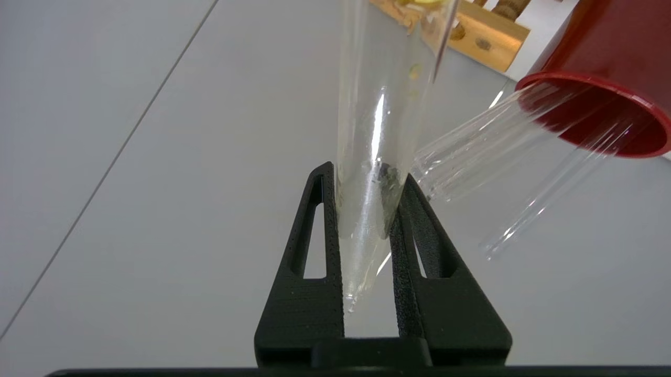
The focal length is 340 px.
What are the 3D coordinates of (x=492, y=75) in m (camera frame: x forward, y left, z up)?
(0.386, -0.184, 0.127)

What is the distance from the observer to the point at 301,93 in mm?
441

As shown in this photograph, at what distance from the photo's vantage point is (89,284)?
1.660 feet

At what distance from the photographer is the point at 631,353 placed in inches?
13.40

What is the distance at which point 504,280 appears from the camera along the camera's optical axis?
0.371m

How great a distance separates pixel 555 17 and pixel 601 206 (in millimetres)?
210

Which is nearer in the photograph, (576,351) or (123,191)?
(576,351)

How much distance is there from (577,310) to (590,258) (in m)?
0.056

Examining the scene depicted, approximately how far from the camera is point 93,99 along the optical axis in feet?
1.720

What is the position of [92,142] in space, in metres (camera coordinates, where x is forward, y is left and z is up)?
(0.519, 0.372, 0.067)

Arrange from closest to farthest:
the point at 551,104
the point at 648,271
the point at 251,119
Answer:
the point at 551,104, the point at 648,271, the point at 251,119

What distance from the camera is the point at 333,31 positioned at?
43.4cm

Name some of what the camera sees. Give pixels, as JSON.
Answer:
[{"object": "clear test tube", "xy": [379, 105]}]

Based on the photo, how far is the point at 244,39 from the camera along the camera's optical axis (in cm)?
46.6

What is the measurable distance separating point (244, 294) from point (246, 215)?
0.104 m

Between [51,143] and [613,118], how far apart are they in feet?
2.331

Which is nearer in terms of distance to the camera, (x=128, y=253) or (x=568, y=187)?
(x=568, y=187)

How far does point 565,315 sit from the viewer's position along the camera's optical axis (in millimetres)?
356
